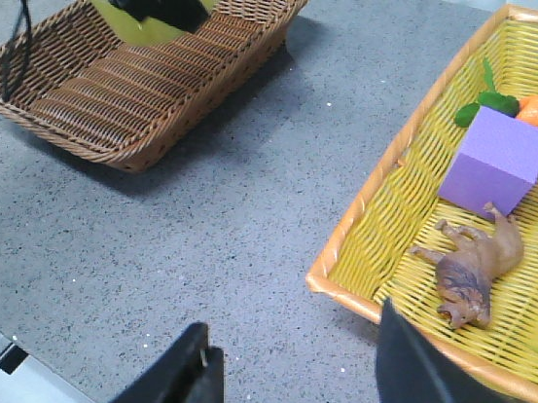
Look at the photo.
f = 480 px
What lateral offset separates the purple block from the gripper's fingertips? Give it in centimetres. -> 15.9 cm to the right.
